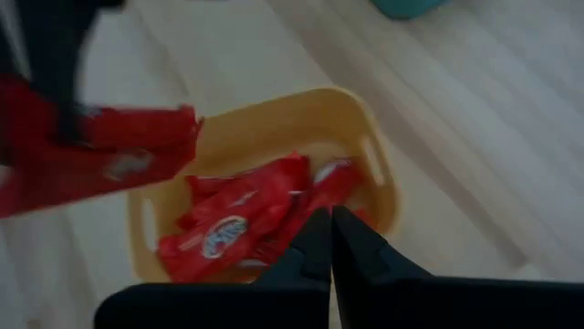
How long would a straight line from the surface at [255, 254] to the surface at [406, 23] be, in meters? around 0.243m
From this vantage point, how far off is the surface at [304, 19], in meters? around 0.285m
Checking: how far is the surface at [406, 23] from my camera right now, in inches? around 10.7in
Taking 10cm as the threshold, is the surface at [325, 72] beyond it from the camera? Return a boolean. true
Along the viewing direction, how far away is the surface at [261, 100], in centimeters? around 25.9cm
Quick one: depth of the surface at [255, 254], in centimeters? around 18.9cm
